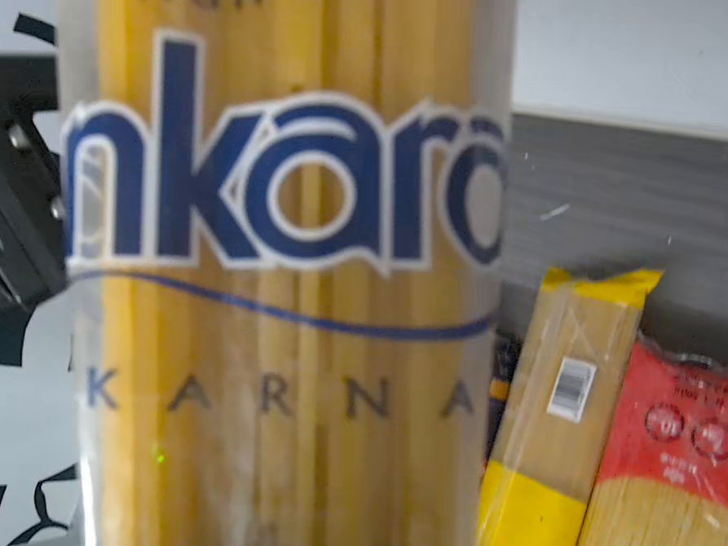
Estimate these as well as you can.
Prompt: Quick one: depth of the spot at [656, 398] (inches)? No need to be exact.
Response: 15

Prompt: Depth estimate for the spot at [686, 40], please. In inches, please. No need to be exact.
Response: 16

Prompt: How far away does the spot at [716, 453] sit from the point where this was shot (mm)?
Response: 352

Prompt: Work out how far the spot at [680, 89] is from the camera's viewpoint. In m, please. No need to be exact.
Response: 0.40

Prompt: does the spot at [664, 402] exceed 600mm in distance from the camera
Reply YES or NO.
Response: NO

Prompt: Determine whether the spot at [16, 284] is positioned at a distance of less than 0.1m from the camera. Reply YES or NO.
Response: NO

